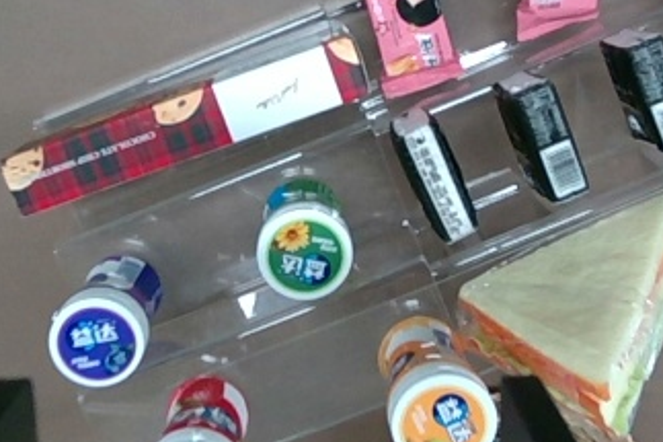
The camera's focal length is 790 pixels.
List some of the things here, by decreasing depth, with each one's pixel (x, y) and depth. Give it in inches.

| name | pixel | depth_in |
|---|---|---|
| red plaid cookie box | [134, 142] | 19.5 |
| silver foil package | [536, 126] | 18.5 |
| silver foil package | [421, 146] | 18.5 |

